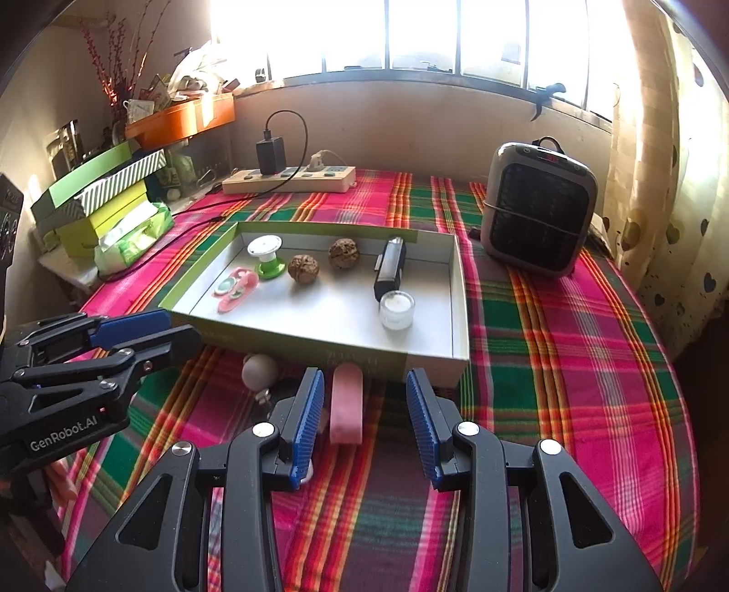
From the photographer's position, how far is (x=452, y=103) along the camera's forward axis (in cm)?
41.6

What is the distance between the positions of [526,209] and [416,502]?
10.29 inches

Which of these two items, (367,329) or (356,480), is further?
(367,329)

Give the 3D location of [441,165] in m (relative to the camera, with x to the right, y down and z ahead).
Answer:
(0.161, -0.285, 0.507)

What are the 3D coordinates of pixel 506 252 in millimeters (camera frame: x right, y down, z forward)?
(152, -56, 265)

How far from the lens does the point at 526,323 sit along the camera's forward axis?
21.8 centimetres

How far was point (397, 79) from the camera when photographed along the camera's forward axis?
16.32 inches

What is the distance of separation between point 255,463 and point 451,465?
54 mm

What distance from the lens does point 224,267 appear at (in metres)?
0.28

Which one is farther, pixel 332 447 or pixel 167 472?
pixel 332 447

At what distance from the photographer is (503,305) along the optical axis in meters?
0.24

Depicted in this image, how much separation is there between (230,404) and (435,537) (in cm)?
15.5

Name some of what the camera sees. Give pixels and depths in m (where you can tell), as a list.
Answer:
- shallow green-sided box (460,292): 0.205 m
- tissue pack (135,239): 0.297 m
- green-and-white spool (267,257): 0.255 m
- charger (270,155): 0.427 m
- curtain (661,150)
- small clear jar (397,310)

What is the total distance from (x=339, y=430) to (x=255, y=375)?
0.212 feet

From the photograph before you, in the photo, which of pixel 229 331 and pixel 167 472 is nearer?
pixel 167 472

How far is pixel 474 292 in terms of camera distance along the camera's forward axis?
0.25 m

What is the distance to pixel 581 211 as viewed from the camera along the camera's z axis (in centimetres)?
19.5

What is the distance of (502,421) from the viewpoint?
0.517 ft
